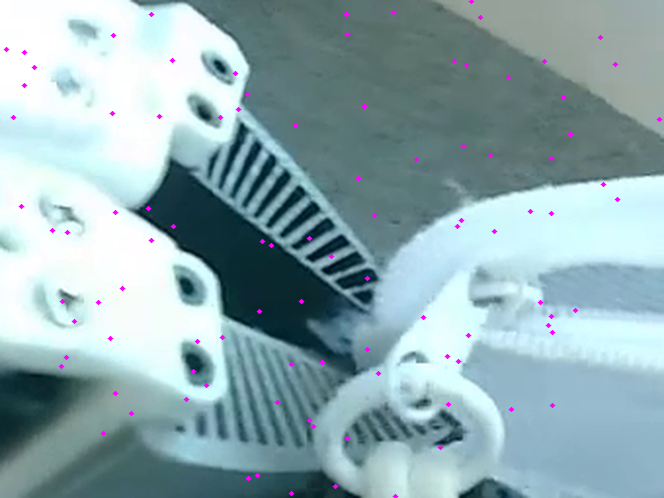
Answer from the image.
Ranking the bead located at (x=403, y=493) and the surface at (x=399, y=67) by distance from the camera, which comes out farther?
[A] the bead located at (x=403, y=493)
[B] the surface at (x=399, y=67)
[B]
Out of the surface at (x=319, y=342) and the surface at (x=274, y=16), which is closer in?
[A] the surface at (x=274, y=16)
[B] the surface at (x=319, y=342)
[B]
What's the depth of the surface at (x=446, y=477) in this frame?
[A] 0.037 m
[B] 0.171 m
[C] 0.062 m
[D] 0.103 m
[D]
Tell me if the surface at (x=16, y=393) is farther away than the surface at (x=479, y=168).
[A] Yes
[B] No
[B]
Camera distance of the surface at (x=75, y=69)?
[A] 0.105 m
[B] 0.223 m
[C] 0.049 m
[A]
